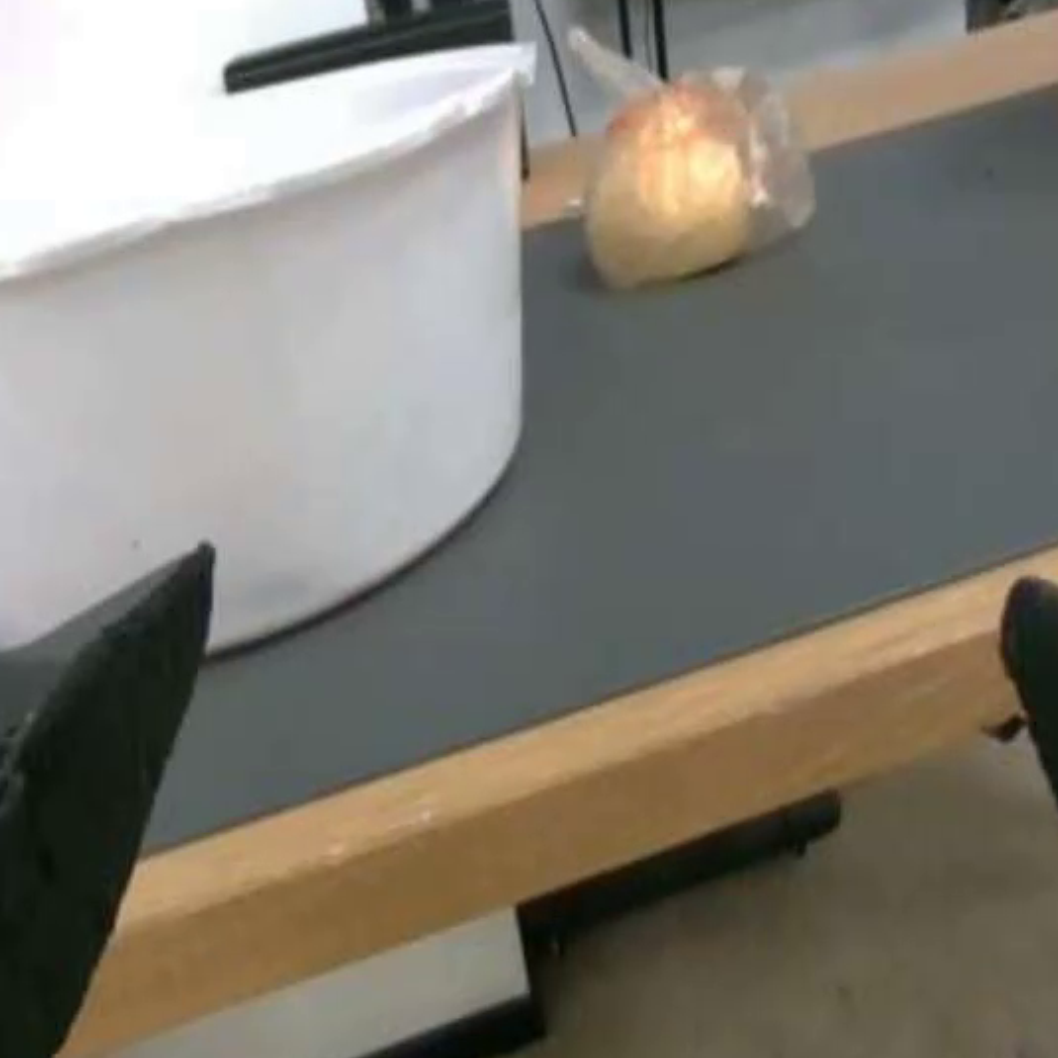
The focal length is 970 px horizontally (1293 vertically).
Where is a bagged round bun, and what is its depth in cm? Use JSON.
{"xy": [671, 196], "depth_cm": 42.5}
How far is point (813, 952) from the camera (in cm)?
118.5
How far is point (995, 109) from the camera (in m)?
0.59
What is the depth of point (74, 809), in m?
0.09
